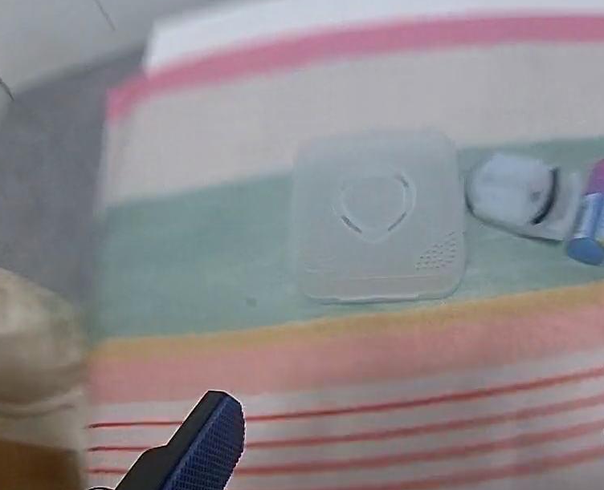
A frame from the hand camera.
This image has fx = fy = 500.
Determine the distance from the small grey-capped jar at <512, 196> to the translucent square box at <379, 226>. [cm]
The direct distance between the small grey-capped jar at <512, 196> and the translucent square box at <379, 226> works out to 6.7 centimeters.
Determine the distance from point <229, 384> to point <215, 80>. [cm]
The direct distance between point <229, 384> and point <215, 80> works out to 19.6 centimeters.
Determine the distance from point <404, 2> to point <428, 264>. [cm]
The direct distance between point <404, 2> and point <428, 264> works out to 20.9 centimeters.
Determine the distance from point <390, 459> to point <144, 115>. [cm]
The direct distance between point <390, 459> and point <144, 115> works out to 26.2 centimeters.
Is the small grey-capped jar at <512, 196> nearer than 47 centimeters to the camera or not?
Yes.
Less than 20 centimeters between the lens and point <236, 418>?
Yes.
What's the depth of point <215, 80> in this frame, in cm?
Looking through the camera, point <215, 80> is about 31.7 centimeters away.
nearer the camera? the translucent square box at <379, 226> or point <144, 115>
Between the translucent square box at <379, 226> and point <144, 115>, the one more in the foreground is the translucent square box at <379, 226>.
